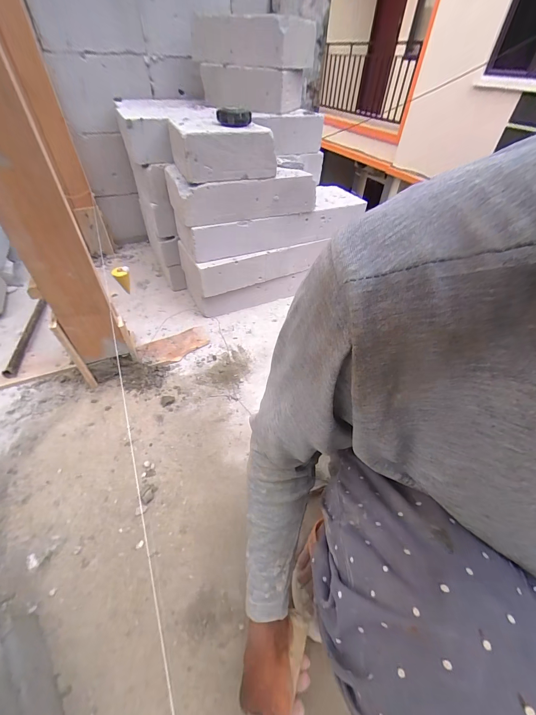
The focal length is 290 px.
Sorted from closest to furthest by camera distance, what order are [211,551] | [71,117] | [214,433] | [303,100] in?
[211,551] < [214,433] < [71,117] < [303,100]

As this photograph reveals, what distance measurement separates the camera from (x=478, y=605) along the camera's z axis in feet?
0.489

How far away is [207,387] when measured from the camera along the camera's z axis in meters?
0.791

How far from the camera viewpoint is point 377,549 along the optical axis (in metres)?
0.192

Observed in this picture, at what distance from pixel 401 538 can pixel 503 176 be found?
0.200 meters

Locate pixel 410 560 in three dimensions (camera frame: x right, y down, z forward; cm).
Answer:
(8.4, 12.0, 17.3)

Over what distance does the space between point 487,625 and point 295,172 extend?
950 millimetres

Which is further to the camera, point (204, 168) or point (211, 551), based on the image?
point (204, 168)

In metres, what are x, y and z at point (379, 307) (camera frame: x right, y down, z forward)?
(0.048, -0.021, 0.125)

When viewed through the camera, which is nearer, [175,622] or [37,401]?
[175,622]

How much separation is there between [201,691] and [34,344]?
3.043ft

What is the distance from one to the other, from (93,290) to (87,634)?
60.7cm

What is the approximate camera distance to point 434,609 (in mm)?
146

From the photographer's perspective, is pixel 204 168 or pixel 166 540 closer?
pixel 166 540

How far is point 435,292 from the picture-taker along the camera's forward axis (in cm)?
11.4

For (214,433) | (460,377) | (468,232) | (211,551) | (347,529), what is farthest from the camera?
(214,433)

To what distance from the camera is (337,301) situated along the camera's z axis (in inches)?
5.35

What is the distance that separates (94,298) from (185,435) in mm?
367

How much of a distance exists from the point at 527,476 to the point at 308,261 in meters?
0.977

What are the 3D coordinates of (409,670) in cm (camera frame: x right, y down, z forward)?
(7.1, 15.6, 14.5)

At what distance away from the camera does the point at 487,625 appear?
0.469 ft

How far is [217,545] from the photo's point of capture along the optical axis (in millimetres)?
537

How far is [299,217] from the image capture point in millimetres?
906
